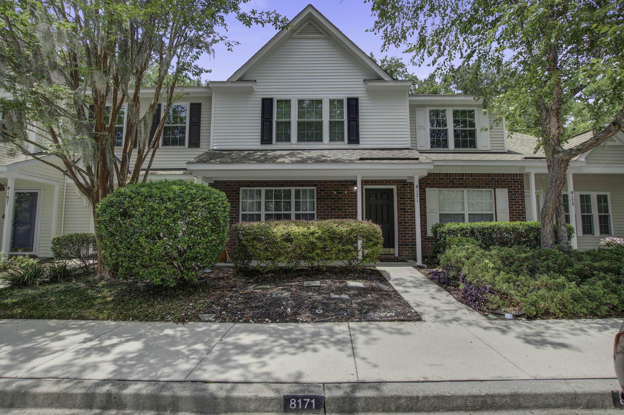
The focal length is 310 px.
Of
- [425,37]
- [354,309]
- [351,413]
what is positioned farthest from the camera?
[425,37]

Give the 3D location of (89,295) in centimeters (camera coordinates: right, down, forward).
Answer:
(-396, 157, 557)

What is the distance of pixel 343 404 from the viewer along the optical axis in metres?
2.64

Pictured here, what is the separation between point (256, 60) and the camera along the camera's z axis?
10.3 metres

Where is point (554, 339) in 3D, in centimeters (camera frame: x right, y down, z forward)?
(293, 159, 378)

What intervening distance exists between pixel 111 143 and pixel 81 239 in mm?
3832

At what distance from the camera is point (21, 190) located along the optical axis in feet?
34.0

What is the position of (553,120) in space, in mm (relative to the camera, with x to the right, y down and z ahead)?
(5571, -2002, 7227)

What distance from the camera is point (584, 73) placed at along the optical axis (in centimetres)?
521

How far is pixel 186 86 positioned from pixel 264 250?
20.7 feet

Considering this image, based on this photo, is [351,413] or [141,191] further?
[141,191]

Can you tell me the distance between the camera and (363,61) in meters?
10.2

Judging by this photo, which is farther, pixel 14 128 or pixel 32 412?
pixel 14 128

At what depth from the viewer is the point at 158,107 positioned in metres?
10.5

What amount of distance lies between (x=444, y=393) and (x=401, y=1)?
34.5 feet

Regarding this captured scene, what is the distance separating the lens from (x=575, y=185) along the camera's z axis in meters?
11.0

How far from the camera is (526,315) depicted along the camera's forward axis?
4539mm

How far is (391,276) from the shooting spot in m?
7.19

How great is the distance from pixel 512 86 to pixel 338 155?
5.18 metres

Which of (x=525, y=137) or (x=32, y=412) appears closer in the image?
(x=32, y=412)

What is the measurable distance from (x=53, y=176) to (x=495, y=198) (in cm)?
1427

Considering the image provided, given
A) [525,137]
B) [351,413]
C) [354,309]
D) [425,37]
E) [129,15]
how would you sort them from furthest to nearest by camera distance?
[525,137]
[425,37]
[129,15]
[354,309]
[351,413]

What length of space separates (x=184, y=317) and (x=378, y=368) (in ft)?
9.52
